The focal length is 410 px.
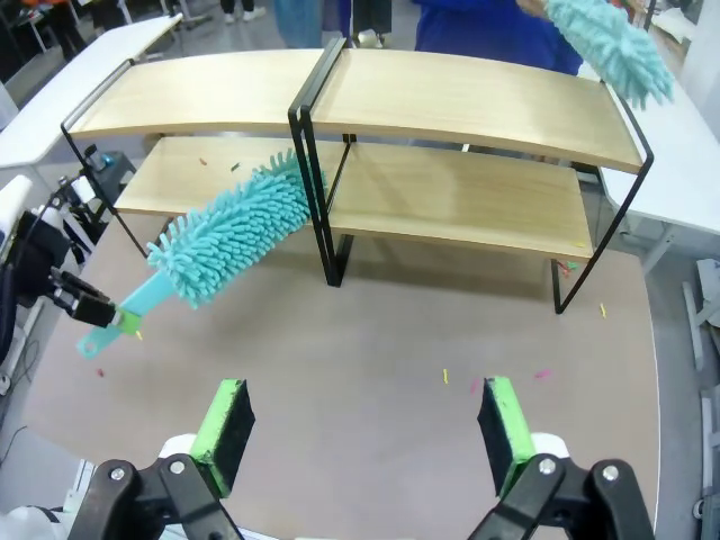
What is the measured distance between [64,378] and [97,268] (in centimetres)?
26.0

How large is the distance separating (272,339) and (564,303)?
49.4cm

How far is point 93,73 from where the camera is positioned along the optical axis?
1.395 metres

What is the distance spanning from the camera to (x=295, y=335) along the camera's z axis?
26.29 inches

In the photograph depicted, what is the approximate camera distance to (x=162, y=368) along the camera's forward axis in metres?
0.646

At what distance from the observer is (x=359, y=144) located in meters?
0.680

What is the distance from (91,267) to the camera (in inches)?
30.63

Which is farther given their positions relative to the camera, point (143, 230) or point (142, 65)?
point (143, 230)

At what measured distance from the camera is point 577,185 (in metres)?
0.598

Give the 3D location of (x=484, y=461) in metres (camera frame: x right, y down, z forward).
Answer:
(0.183, 0.270, 0.537)

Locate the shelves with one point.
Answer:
[450,101]

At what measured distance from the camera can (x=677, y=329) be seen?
1331mm

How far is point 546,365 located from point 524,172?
0.318m

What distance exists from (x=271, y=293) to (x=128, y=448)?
380 mm

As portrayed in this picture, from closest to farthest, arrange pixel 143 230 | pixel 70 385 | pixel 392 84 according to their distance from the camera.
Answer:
pixel 392 84, pixel 70 385, pixel 143 230

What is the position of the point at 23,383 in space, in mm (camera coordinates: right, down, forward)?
(-1717, 533, 1502)

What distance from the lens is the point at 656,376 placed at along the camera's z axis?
569 mm

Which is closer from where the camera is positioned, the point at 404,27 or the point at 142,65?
the point at 142,65
